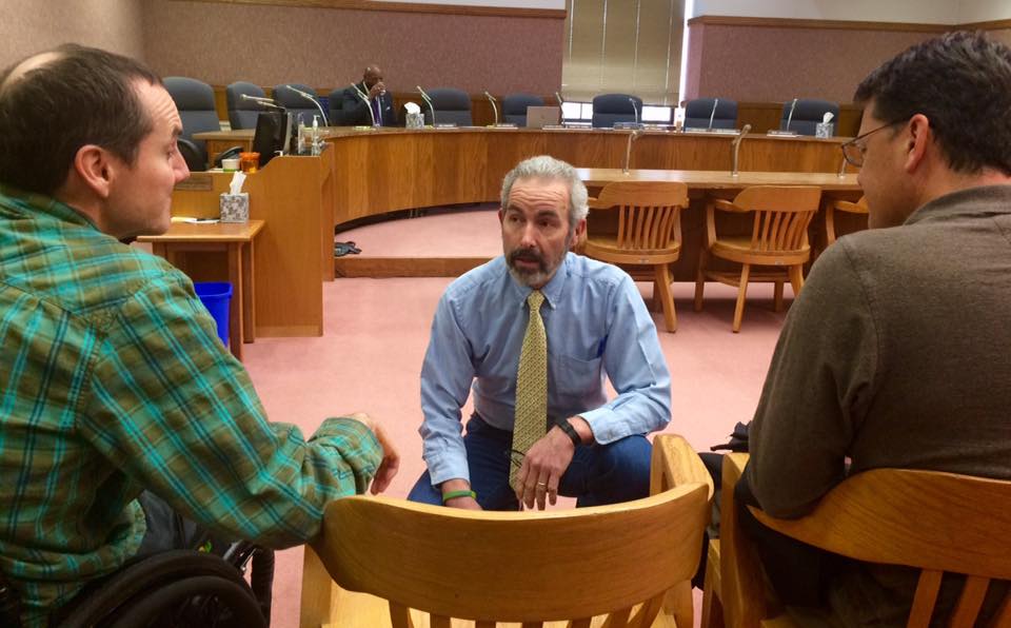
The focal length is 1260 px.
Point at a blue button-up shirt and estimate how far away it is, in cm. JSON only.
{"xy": [574, 356], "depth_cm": 229.9}
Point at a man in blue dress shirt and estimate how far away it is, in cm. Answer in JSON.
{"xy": [575, 365], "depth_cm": 230.2}
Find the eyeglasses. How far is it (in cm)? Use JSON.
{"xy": [860, 145], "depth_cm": 186.1}
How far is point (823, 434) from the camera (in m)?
1.709
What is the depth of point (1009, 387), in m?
1.650
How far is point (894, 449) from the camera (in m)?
1.701
